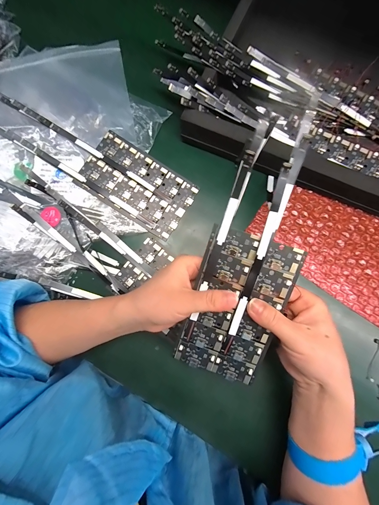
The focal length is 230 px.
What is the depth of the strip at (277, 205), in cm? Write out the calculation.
Edge pixels: (319, 96), (228, 333)
True size ≈ 20.4 cm
Size in pixels = √((319 − 228)² + (333 − 96)²) = 254 px
Distance = focal length × true size ÷ size in pixels = 230 × 20.4 ÷ 254 = 18.5 cm
